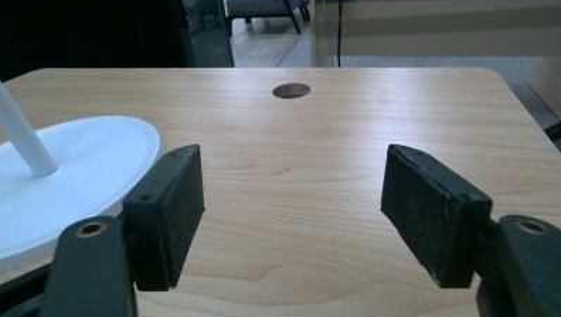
### What's the z-distance of the spot at (245, 60) from the camera? Answer in centimeters.
about 267.0 centimetres

### The spot at (21, 149) is less than 40 centimetres from camera, true?
yep

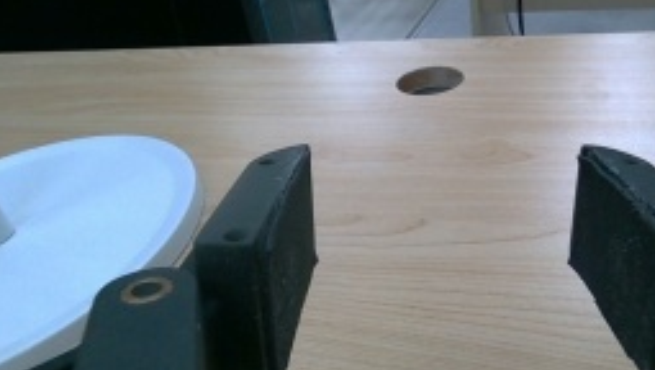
### What's the z-distance of the spot at (101, 75) from the camera? Answer in centimeters.
about 55.0 centimetres

### The spot at (247, 186) is less than 19 centimetres from camera, true?
yep

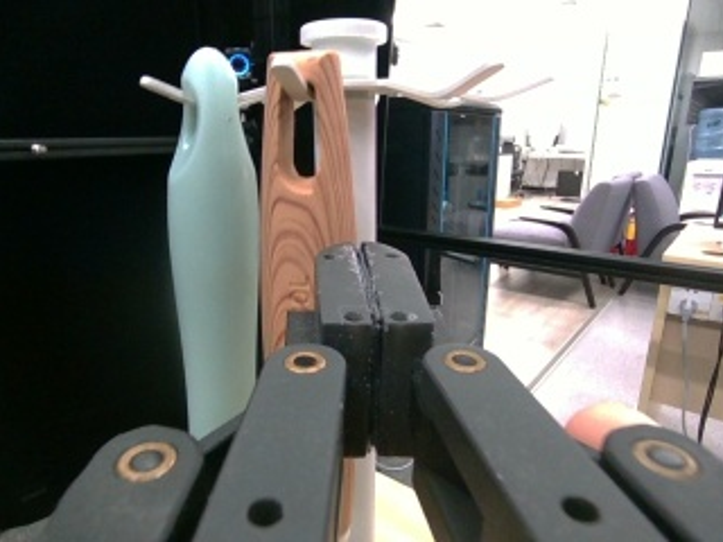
### What's the z-distance of the spot at (147, 303) from the camera? Answer in centimeters.
about 124.1 centimetres

### The spot at (631, 193) is less than 800 centimetres from camera, true?
yep

